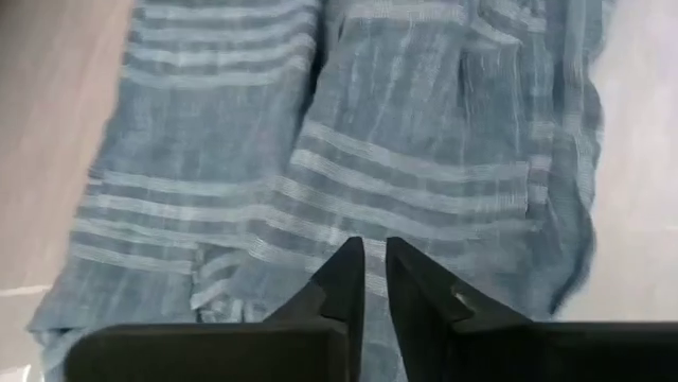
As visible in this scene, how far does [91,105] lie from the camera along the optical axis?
26.6cm

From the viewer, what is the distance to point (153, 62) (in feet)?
0.753

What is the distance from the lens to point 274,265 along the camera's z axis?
195 mm

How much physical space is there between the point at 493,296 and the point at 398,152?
0.084 metres

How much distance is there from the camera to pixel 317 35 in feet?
0.684

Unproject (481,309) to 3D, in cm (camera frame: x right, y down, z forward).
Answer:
(2.5, 2.1, 6.2)

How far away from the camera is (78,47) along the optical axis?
281mm

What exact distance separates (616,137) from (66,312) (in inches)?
12.90

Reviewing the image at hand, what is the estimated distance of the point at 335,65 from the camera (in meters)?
0.214

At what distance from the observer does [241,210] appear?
201 mm

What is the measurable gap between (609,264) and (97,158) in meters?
0.313

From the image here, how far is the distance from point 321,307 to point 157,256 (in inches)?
7.40

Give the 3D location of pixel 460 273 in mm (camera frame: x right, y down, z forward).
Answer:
(54, 36, 157)

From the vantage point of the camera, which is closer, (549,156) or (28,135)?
(549,156)

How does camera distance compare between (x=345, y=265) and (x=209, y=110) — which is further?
(x=209, y=110)

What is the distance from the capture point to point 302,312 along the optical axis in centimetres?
6.1

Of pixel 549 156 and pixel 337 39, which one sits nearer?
pixel 549 156

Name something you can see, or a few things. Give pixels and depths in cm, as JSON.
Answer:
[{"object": "cloth", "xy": [350, 139], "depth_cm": 19.8}]
